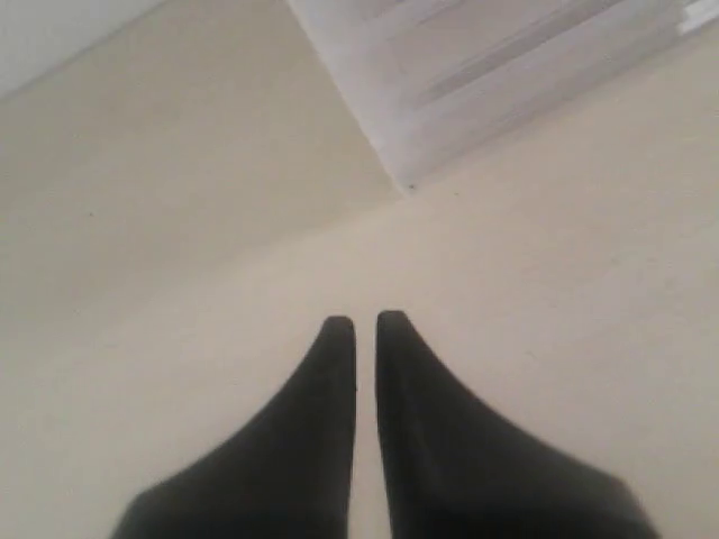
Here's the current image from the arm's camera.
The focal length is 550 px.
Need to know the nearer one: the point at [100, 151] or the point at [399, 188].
The point at [399, 188].
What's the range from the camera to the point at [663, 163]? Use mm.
About 310 mm.
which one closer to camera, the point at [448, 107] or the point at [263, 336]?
The point at [448, 107].
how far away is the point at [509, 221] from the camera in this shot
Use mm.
About 325 mm.
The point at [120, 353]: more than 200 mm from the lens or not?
Yes.
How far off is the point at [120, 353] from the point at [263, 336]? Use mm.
About 103 mm.
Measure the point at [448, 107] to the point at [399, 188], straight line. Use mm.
About 73 mm.
